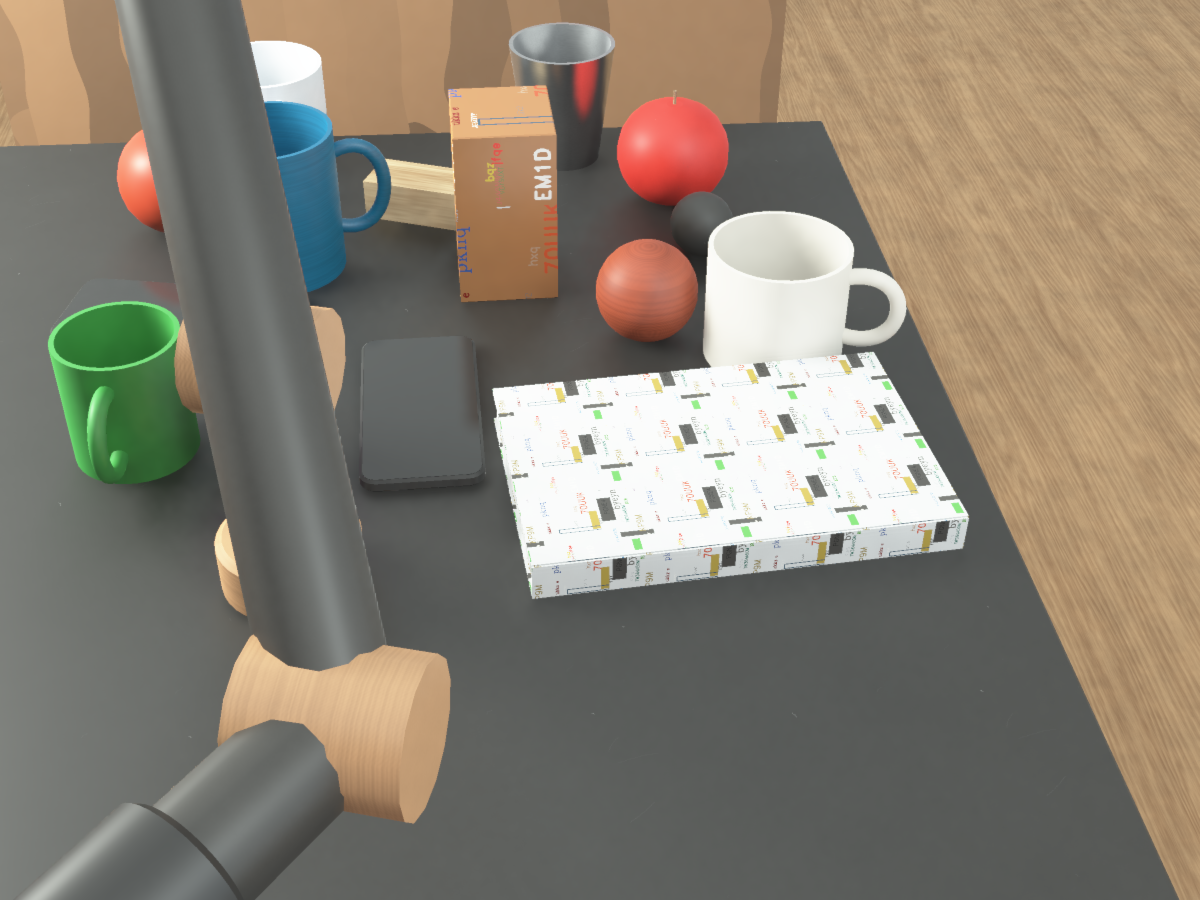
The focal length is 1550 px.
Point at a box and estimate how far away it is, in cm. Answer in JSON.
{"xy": [505, 192], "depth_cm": 101.4}
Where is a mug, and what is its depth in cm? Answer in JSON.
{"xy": [785, 308], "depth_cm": 94.5}
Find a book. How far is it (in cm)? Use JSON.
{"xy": [718, 474], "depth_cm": 87.4}
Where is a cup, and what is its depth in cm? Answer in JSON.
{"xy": [568, 83], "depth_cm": 116.5}
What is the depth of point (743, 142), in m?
1.26
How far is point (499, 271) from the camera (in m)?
1.05
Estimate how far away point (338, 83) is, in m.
1.48
